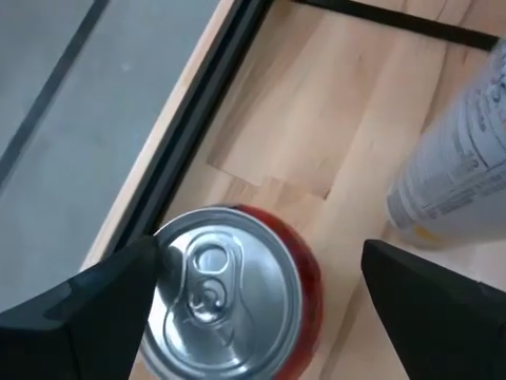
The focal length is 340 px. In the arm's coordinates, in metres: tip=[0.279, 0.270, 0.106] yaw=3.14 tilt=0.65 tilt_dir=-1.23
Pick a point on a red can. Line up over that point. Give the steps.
Red can: pixel (233, 290)
Spot straight below the gripper: (262, 252)
Gap right in the picture ~ -0.006 m
Gap up in the picture ~ -0.012 m
Picture right, in the arm's axes = (cos(yaw), sin(yaw)) = (cos(3.14), sin(3.14)) = (-1.000, 0.002)
Picture up, in the arm's axes = (-sin(yaw), cos(yaw)) = (-0.002, -1.000)
Move = gap right * picture right + gap up * picture up = -0.006 * (-1.000, 0.002) + (-0.012) * (-0.002, -1.000) = (0.006, 0.012) m
Goal = tip + move = (0.279, 0.270) + (0.006, 0.012) = (0.285, 0.282) m
Distance to move = sqrt(0.006**2 + 0.012**2) = 0.013 m
Already lined up (within 0.02 m)? 0.013 < 0.02, so yes
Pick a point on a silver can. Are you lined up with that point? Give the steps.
Silver can: pixel (486, 126)
Spot straight below the gripper: (262, 252)
Gap right in the picture ~ 0.061 m
Gap up in the picture ~ 0.028 m
Picture right, in the arm's axes = (cos(yaw), sin(yaw)) = (cos(3.14), sin(3.14)) = (-1.000, 0.002)
Picture up, in the arm's axes = (-sin(yaw), cos(yaw)) = (-0.002, -1.000)
Move = gap right * picture right + gap up * picture up = 0.061 * (-1.000, 0.002) + 0.028 * (-0.002, -1.000) = (-0.061, -0.028) m
Goal = tip + move = (0.279, 0.270) + (-0.061, -0.028) = (0.218, 0.242) m
Distance to move = sqrt((-0.061)**2 + (-0.028)**2) = 0.067 m
Lined up (within 0.02 m)? 0.067 >= 0.02, so no
